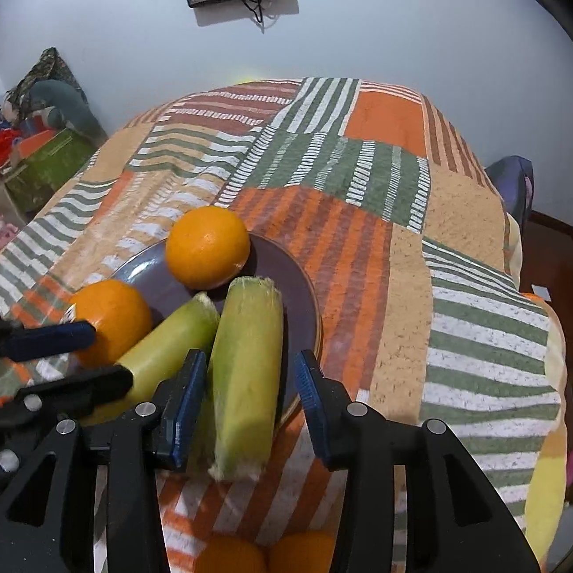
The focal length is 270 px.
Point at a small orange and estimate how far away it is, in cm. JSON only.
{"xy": [208, 241], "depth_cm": 17.7}
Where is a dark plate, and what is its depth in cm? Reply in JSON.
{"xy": [147, 271], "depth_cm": 22.3}
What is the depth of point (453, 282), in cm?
16.6
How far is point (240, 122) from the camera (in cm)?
35.1
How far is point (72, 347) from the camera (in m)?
0.125
